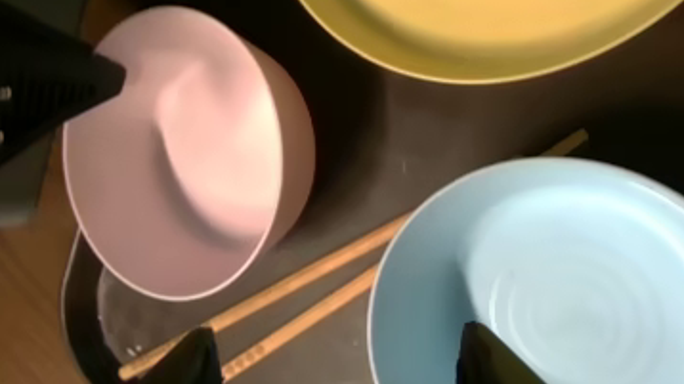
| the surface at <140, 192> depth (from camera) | 29cm |
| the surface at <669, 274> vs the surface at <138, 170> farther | the surface at <138, 170> |
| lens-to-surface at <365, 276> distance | 26cm |
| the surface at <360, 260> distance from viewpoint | 27cm |
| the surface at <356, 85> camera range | 26cm |
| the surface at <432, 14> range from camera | 24cm |
